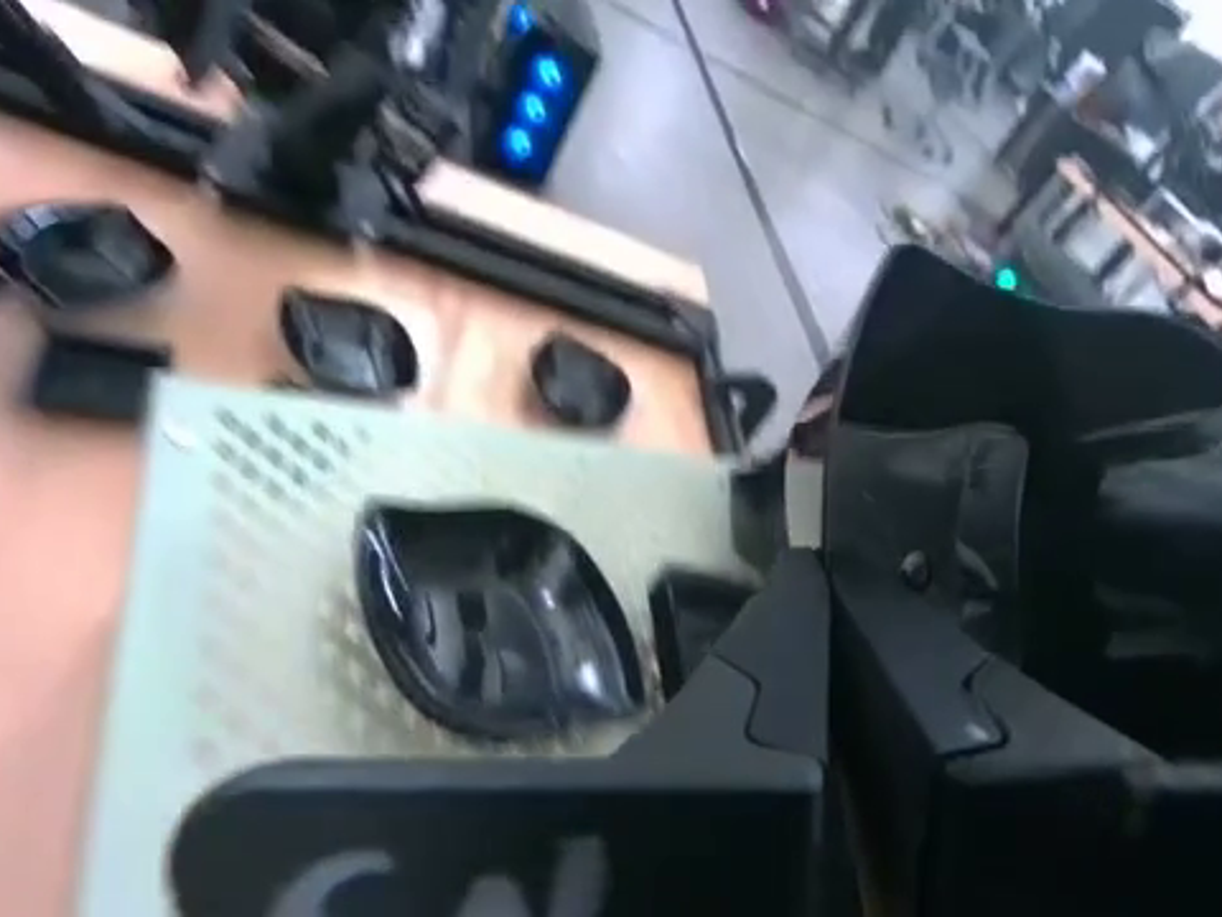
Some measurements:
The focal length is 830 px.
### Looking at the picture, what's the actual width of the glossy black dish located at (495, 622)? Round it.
Approx. 9 cm

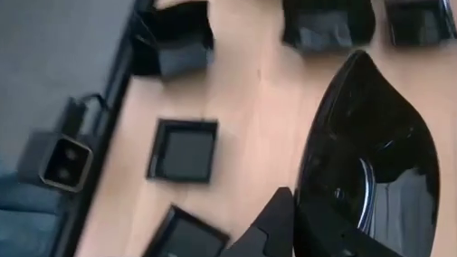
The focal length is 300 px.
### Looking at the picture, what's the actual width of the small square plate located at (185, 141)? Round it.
Approx. 6 cm

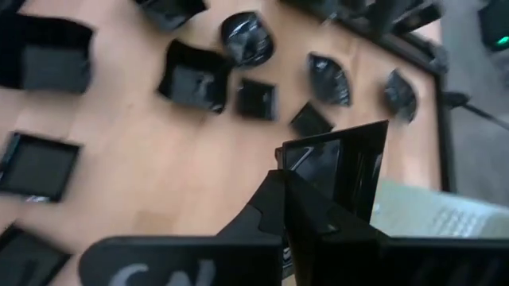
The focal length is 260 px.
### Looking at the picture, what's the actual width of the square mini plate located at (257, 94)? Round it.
Approx. 6 cm

